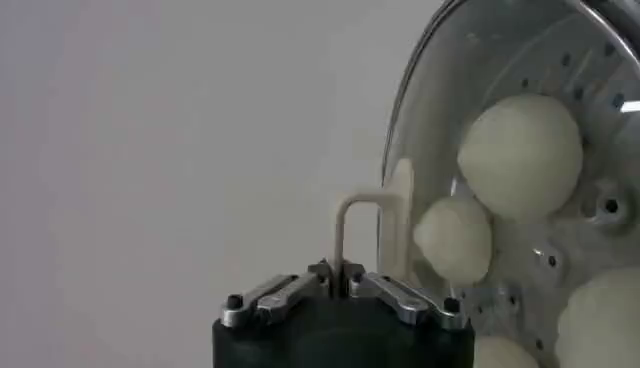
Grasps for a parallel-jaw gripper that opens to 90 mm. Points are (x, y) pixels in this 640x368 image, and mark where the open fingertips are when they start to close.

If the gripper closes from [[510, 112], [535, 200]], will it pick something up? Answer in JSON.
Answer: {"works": false, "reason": "slips"}

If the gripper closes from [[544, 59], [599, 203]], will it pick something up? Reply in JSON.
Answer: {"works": false, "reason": "slips"}

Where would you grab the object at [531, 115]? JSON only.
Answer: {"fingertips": [[503, 95], [543, 223]]}

